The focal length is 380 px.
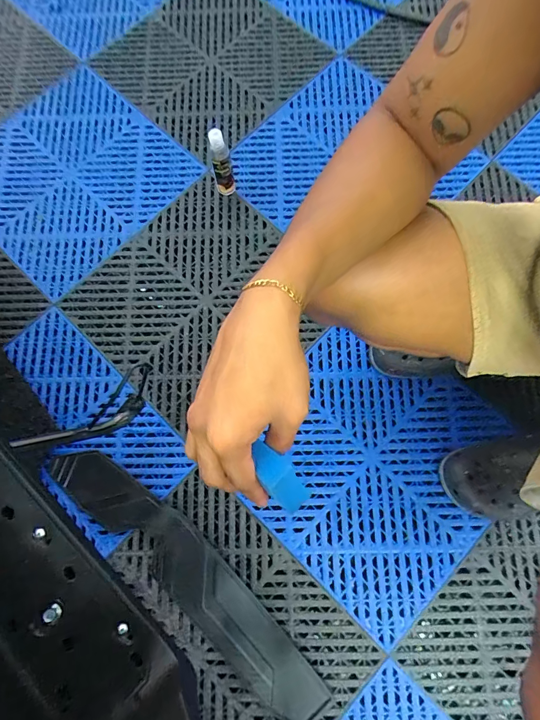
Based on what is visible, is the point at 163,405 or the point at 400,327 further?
the point at 163,405

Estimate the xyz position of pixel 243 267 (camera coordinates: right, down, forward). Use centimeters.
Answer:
(-4.9, -17.5, 72.0)

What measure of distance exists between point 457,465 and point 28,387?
0.722 m

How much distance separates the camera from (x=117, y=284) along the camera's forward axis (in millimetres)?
715

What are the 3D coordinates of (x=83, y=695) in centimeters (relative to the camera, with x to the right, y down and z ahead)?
(-15.4, 27.7, 31.6)

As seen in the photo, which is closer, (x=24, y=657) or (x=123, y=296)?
(x=24, y=657)

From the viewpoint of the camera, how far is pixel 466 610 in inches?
22.71

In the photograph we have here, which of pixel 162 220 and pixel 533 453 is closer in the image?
pixel 533 453

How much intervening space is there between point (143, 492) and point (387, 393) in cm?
44.0

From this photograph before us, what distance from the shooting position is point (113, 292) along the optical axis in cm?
71.2

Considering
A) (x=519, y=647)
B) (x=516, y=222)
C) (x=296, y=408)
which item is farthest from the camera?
(x=519, y=647)

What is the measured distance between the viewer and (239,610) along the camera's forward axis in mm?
580

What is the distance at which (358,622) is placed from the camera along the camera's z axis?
576mm

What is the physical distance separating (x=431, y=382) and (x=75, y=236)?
710 millimetres

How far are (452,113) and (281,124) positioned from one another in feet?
1.975

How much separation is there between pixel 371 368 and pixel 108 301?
0.493 meters

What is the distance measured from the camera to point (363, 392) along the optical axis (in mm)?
665

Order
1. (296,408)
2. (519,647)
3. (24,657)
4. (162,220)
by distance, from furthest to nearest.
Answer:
(162,220) → (519,647) → (24,657) → (296,408)

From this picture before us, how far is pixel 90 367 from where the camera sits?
0.680 m

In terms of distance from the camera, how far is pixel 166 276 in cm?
71.5

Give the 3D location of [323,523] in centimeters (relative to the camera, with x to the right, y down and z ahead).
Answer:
(8.6, 26.1, 61.2)

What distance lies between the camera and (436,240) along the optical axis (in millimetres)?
352

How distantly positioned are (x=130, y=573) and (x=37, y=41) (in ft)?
3.725
